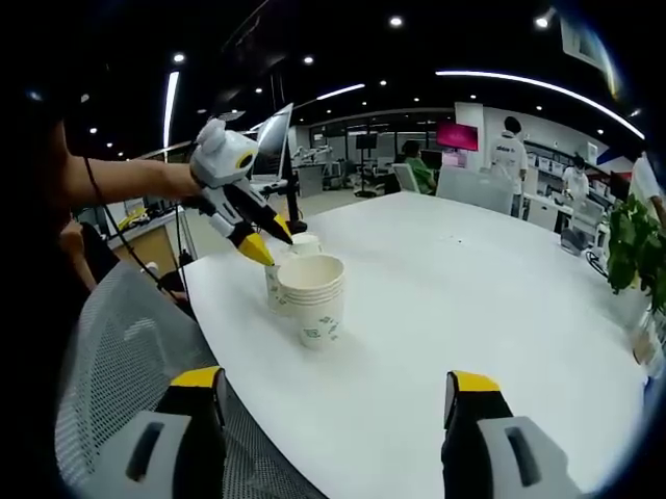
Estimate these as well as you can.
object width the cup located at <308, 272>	6.2 cm
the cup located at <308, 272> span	11.4 cm
